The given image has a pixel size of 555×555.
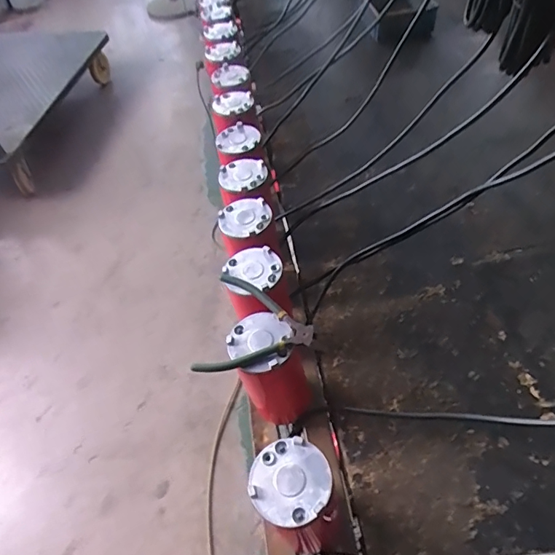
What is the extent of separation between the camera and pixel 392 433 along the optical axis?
1.965ft

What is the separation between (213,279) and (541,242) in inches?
50.27

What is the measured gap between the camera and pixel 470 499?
1.773 ft

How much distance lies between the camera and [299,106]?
3.405 ft

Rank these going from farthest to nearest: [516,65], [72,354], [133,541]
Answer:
1. [72,354]
2. [133,541]
3. [516,65]

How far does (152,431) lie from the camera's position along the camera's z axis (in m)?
1.496

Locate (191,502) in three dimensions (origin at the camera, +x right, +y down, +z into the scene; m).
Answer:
(-0.258, 0.673, 1.341)

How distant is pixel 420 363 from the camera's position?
0.658m

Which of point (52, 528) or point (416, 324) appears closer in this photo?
point (416, 324)

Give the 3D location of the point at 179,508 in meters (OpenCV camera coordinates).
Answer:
(-0.291, 0.686, 1.336)

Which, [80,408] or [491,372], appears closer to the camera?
[491,372]

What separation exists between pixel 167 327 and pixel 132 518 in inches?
26.81

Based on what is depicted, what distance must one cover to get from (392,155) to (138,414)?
1225 mm

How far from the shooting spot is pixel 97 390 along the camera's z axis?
160.8 cm

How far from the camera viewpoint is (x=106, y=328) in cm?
174.9

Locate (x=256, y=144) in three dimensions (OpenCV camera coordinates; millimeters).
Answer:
(-35, -227, 766)

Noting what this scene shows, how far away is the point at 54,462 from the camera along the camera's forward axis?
1.451 metres

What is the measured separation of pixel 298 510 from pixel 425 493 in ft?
0.756

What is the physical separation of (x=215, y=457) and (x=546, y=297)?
1.079 metres

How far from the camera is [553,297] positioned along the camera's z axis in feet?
2.337

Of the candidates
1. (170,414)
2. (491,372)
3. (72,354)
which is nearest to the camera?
(491,372)

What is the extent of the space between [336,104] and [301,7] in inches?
12.86

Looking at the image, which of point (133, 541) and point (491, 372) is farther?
point (133, 541)
